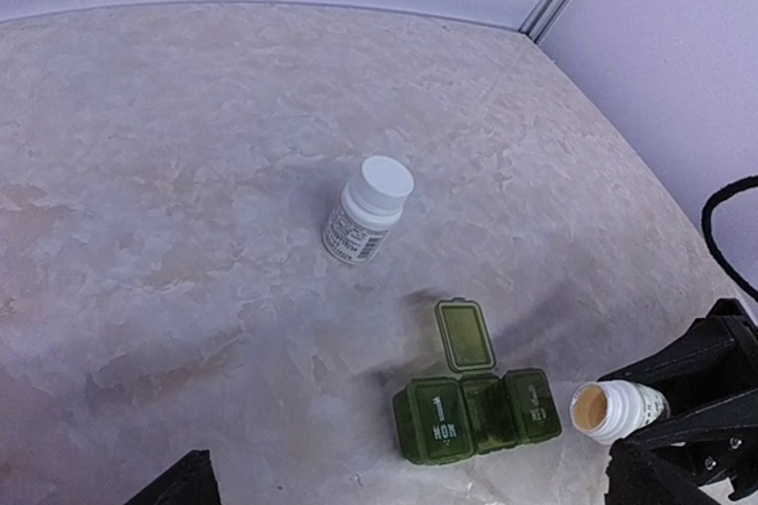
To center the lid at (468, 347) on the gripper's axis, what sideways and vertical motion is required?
31 mm to the right; 64 mm down
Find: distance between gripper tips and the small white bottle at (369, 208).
155 mm
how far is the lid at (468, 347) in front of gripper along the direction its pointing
129 mm
